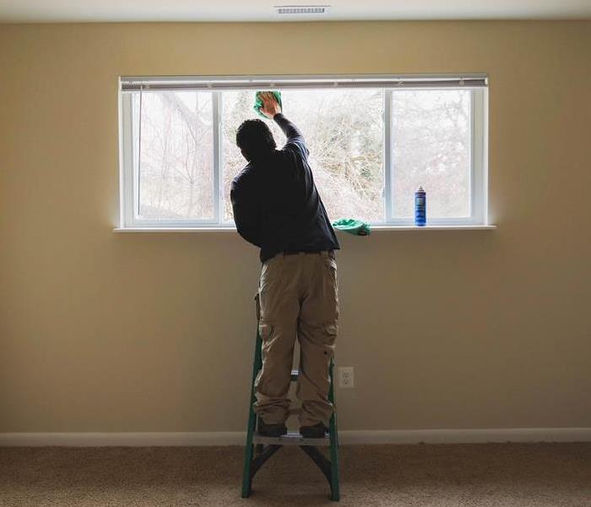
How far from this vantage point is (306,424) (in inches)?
100

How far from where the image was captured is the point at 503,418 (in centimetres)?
312

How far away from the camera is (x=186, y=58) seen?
3.05 meters

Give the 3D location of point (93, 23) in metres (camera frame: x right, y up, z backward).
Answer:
(-1.02, 1.16, -3.05)

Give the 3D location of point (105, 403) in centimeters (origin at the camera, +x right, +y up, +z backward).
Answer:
(-98, -77, -312)

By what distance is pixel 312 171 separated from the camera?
3146 millimetres

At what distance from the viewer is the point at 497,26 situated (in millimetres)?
3049

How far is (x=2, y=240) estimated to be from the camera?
3.10 meters

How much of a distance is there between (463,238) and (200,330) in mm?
1423

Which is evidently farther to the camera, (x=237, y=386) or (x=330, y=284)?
(x=237, y=386)

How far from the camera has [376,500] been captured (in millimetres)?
2512

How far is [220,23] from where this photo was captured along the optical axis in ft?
9.96

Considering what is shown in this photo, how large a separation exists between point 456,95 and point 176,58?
4.78 ft

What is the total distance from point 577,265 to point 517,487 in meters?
1.17

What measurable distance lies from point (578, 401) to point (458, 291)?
0.85 m

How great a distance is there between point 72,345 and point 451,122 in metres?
2.29

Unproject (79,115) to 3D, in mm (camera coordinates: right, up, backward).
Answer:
(-1095, 701, -3068)

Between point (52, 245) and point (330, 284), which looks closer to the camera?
point (330, 284)

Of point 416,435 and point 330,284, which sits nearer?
point 330,284

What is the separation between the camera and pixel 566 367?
3.12 meters

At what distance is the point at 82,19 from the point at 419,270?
2105 mm
